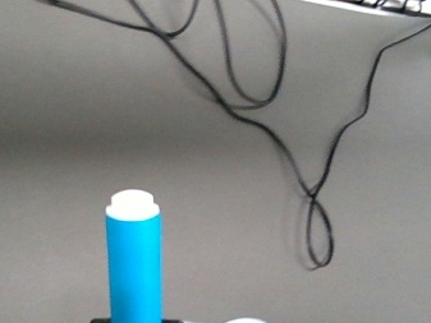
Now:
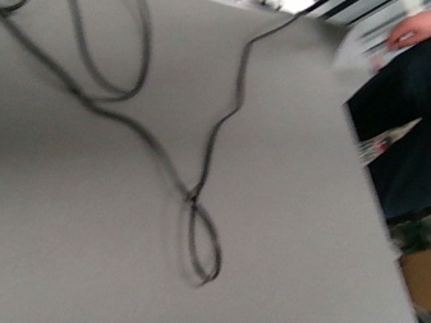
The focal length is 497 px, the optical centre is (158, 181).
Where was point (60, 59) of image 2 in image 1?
[210, 74]
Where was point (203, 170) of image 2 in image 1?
[325, 169]
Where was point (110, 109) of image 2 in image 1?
[247, 115]
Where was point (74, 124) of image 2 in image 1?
[218, 128]
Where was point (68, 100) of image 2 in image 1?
[214, 108]
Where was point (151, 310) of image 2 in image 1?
[270, 285]
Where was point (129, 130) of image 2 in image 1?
[263, 134]
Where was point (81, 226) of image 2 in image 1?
[218, 212]
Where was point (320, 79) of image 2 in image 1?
out of view
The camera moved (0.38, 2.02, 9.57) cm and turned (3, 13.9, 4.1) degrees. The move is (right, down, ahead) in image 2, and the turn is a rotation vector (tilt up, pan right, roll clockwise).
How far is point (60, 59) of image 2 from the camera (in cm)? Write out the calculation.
Match in image 1: (210, 74)
Lens distortion: small
Corrected for the turn = (210, 74) rotated by (-3, -13.9, -4.1) degrees = (82, 101)
Disparity in y = 101 - 59 = 42 px
Pixels from centre = 101 - 181 = -80 px
Depth = (focal length * move down - pixels from centre * move ahead) / disparity = (497 * 2.02 - (-80) * 9.57) / 42 = (1003.94 - (-765.6)) / 42 = 1769.54 / 42 = 42.1 cm
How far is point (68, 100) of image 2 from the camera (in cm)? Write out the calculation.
Match in image 1: (214, 108)
Lens distortion: small
Corrected for the turn = (214, 108) rotated by (-3, -13.9, -4.1) degrees = (88, 135)
Disparity in y = 135 - 100 = 35 px
Pixels from centre = 135 - 181 = -46 px
Depth = (focal length * move down - pixels from centre * move ahead) / disparity = (497 * 2.02 - (-46) * 9.57) / 35 = (1003.94 - (-440.22)) / 35 = 1444.16 / 35 = 41.3 cm
